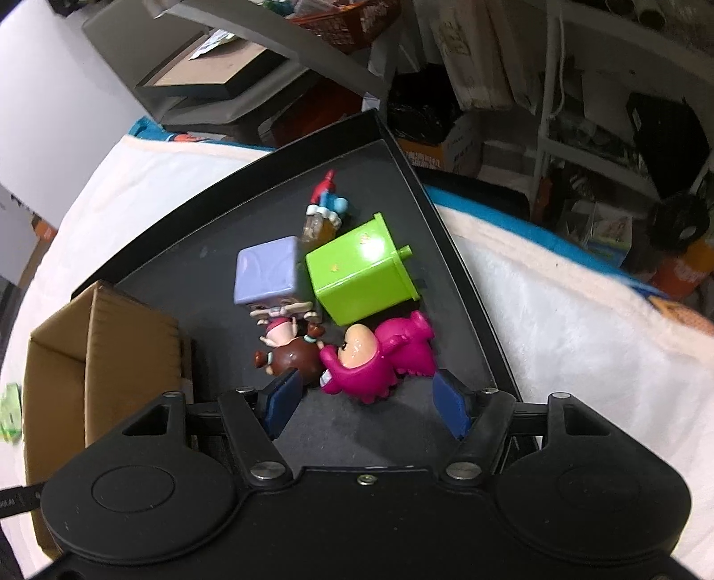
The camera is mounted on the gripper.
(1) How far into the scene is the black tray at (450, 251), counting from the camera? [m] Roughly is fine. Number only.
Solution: 0.18
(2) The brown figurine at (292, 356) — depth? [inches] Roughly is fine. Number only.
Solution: 7
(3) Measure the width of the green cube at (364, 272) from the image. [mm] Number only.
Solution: 54
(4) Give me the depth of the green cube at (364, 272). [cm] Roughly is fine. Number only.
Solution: 16
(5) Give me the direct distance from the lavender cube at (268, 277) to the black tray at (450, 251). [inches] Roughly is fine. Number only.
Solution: 4
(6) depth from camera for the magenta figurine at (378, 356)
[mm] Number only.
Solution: 162
